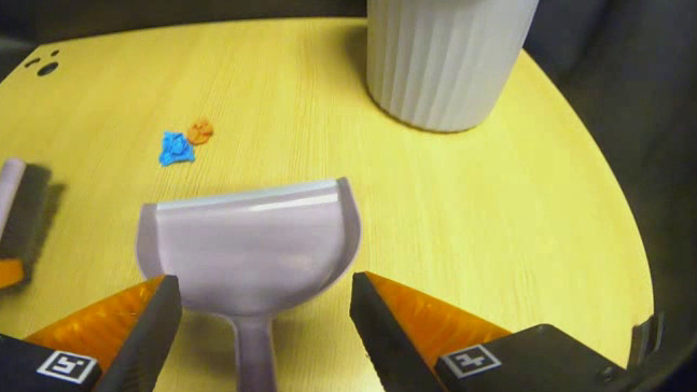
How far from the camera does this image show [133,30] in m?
0.519

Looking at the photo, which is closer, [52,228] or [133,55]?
[52,228]

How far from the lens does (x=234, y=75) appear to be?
18.45 inches

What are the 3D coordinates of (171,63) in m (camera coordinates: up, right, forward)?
(0.248, -0.290, 0.477)

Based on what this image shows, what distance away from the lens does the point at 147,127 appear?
1.276ft

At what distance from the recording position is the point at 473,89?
0.359m

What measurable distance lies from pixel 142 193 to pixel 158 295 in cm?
26.3

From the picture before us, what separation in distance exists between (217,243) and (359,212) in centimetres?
14.4

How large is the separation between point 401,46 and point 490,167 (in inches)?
7.61

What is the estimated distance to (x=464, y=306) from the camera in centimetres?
29.9

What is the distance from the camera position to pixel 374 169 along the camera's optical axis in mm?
387

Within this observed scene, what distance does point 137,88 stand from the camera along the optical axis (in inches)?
16.97

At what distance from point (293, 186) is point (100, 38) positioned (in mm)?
600

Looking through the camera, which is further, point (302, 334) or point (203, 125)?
point (203, 125)

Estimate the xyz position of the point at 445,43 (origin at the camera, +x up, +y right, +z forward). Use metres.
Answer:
(0.164, 0.106, 0.306)

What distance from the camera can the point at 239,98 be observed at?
1.444 feet

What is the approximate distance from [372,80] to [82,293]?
445 mm

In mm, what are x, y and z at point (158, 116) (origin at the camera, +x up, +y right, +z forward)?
(117, -255, 403)

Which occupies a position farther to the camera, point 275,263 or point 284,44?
point 284,44

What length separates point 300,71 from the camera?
0.490m

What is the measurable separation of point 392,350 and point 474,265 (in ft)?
0.797
